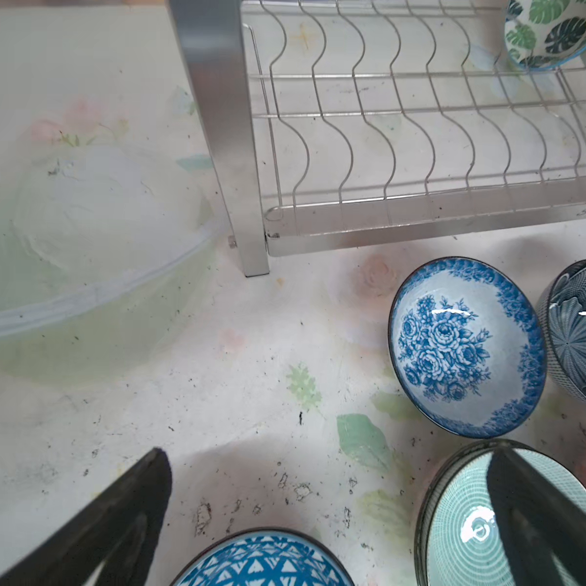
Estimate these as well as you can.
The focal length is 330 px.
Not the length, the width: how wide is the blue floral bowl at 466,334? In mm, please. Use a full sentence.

Side to side, the width of the blue floral bowl at 466,334 is about 112 millimeters.

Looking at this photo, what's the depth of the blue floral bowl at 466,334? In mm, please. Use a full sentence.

In camera coordinates, the blue floral bowl at 466,334 has a depth of 283 millimeters.

